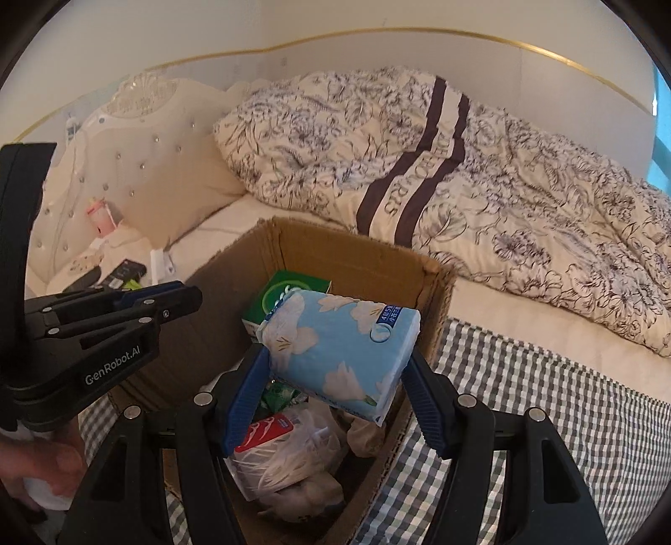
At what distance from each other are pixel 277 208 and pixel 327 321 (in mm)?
590

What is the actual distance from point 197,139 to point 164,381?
1096mm

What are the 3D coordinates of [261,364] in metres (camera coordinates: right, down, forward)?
(-0.031, 0.035, 0.102)

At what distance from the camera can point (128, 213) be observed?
2.204 feet

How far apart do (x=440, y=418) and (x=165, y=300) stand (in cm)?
15.3

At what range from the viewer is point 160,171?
679mm

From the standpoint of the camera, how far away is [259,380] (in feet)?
0.32

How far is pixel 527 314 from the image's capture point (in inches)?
13.59

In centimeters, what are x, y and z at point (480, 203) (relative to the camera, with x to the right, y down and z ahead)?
(30.4, -16.2, 46.3)

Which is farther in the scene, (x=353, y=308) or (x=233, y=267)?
(x=233, y=267)

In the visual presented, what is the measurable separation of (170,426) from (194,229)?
0.66 metres

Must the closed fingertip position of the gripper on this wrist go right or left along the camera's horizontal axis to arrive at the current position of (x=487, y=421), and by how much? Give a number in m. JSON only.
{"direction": "right", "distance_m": 0.045}

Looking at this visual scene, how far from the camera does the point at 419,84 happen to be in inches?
21.80

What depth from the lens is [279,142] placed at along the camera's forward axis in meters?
0.61

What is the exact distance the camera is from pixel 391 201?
48.5cm

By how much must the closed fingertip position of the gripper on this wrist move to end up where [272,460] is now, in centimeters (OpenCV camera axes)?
(-4.8, 9.8, 2.6)

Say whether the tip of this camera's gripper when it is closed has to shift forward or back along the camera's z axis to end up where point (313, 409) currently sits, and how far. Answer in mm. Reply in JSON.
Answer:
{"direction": "forward", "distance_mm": 68}

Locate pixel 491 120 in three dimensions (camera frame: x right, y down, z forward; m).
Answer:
(0.485, -0.501, 0.581)

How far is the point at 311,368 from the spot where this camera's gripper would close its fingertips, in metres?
0.03

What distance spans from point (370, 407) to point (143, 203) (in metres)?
0.88

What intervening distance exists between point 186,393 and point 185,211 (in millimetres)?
525

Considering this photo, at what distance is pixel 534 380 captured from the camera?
260 millimetres

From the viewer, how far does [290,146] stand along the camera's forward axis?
24.10 inches

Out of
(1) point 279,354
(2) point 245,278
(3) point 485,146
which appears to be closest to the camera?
(1) point 279,354

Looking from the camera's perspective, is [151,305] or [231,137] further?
[231,137]

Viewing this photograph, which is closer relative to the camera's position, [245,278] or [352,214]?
[245,278]

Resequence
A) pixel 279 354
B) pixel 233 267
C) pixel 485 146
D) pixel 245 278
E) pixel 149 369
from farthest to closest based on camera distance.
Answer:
pixel 485 146 → pixel 245 278 → pixel 233 267 → pixel 149 369 → pixel 279 354
